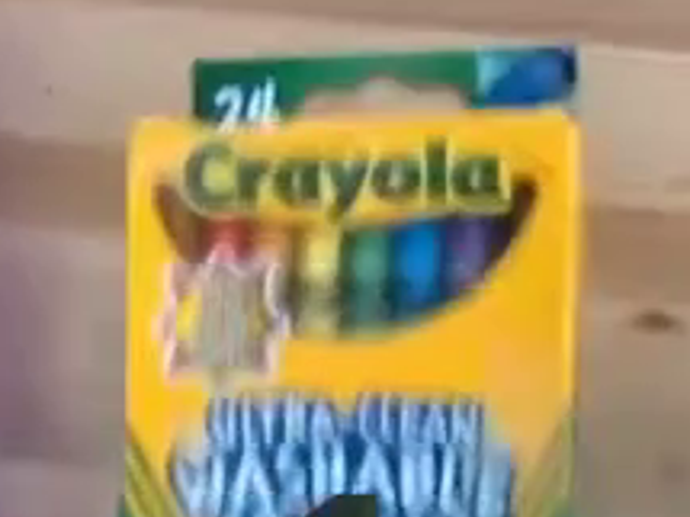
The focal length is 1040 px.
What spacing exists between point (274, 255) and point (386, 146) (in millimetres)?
24

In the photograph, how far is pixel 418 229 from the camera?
15.6 cm

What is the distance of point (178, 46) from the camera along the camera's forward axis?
0.690 ft

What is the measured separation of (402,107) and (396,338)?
0.04 m

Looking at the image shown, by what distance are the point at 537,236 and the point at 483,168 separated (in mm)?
13

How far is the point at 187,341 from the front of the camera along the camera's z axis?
0.16 m

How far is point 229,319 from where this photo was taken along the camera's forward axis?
0.16m

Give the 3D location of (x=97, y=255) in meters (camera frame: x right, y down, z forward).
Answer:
(-0.047, 0.000, 0.208)

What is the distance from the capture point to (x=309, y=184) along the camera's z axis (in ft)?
0.53

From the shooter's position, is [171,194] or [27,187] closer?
[171,194]

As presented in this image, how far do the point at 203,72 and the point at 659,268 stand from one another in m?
0.09

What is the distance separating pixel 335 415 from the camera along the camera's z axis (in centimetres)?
15.5

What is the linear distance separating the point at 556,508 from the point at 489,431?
15mm

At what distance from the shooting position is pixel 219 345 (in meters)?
0.16

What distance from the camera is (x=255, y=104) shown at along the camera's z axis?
0.548 feet

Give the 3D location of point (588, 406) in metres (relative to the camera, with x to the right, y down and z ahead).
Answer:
(0.044, 0.027, 0.182)

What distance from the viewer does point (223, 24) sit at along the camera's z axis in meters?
0.21

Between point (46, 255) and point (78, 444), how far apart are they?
3.7cm

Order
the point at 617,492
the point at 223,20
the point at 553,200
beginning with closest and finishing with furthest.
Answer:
the point at 553,200, the point at 617,492, the point at 223,20

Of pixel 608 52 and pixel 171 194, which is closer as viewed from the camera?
pixel 171 194

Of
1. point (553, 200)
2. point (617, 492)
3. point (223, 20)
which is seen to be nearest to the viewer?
point (553, 200)

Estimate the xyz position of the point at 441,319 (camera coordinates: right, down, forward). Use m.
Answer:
(0.015, 0.009, 0.153)
